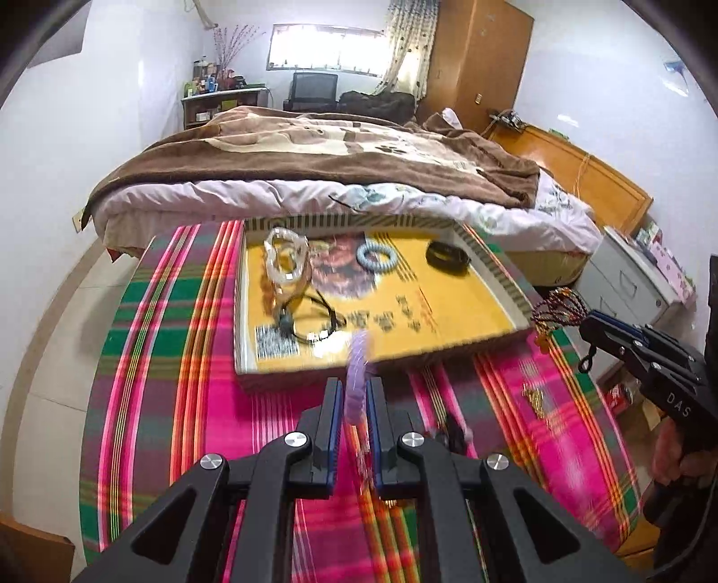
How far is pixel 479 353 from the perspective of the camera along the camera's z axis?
0.275 m

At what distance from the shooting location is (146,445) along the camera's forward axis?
0.508 feet

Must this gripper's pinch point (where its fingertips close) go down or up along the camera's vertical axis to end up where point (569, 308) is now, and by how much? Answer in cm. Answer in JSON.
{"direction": "up", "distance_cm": 3.9}

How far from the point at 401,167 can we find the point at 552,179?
2.930 ft

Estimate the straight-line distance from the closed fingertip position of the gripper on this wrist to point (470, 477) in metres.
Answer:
0.077

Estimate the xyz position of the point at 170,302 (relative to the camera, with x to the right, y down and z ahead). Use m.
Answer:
(-0.206, -0.013, 0.257)

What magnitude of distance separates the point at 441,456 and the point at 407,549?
0.148 metres

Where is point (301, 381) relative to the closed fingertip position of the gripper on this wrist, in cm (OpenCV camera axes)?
(-4.2, 1.8, 8.0)

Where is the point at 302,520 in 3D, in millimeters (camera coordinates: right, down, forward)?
(-37, 142, 148)

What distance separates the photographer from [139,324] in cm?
22.9

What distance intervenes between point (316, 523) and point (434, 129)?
7.161 ft

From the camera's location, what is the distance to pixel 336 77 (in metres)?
1.863

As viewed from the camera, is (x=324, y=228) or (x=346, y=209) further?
(x=346, y=209)

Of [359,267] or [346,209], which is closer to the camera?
[359,267]

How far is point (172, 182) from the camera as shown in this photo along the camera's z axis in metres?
0.535

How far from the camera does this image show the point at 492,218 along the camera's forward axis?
0.725 meters

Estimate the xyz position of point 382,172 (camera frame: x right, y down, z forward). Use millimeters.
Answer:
(82, -437, 771)

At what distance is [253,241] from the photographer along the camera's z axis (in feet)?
1.129

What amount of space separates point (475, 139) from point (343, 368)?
1827 millimetres

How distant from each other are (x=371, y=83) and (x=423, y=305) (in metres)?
2.771

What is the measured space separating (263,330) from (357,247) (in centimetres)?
17.8

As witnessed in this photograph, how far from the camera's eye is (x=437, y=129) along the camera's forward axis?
5.267ft

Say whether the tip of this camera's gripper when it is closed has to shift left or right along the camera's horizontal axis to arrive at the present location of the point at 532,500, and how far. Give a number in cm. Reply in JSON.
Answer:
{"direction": "right", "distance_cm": 4.3}

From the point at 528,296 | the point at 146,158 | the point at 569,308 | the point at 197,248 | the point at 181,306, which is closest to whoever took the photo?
the point at 569,308

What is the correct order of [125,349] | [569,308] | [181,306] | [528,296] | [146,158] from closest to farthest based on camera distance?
[569,308] → [125,349] → [181,306] → [528,296] → [146,158]

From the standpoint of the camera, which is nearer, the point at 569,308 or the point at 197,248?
the point at 569,308

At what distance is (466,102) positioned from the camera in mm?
1528
